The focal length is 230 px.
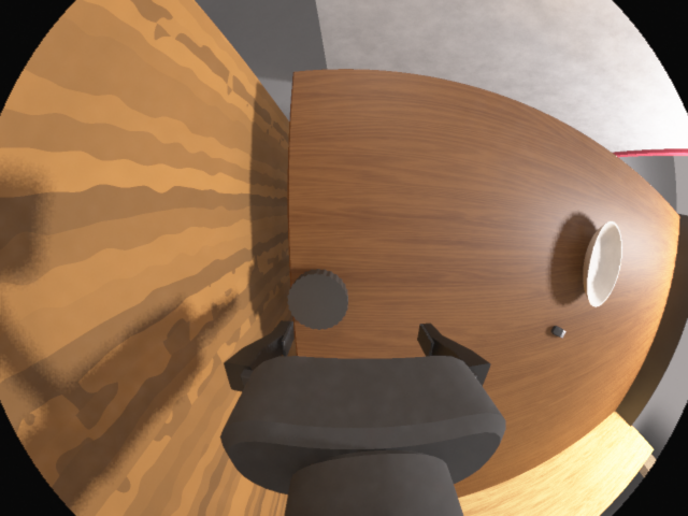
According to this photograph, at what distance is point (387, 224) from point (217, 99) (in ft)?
0.630

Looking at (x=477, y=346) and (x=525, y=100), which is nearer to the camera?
(x=477, y=346)

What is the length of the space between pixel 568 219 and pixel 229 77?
16.92 inches

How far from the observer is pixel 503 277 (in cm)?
22.7

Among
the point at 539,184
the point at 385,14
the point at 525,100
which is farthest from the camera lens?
the point at 525,100

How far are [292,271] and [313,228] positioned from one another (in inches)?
1.91

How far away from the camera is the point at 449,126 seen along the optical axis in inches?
7.63

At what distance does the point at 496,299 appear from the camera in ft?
0.766

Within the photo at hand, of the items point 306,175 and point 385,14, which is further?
point 385,14

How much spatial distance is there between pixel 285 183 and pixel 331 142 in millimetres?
192

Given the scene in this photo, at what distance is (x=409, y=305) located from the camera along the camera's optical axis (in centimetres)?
23.6

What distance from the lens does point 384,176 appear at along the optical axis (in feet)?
0.683

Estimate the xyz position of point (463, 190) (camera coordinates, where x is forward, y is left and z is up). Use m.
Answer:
(0.208, -0.123, 0.069)

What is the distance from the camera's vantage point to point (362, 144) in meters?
0.202

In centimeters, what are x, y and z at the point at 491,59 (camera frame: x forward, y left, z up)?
(37.9, -41.3, 55.4)

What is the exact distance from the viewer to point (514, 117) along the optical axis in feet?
0.607

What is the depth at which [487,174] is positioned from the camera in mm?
203
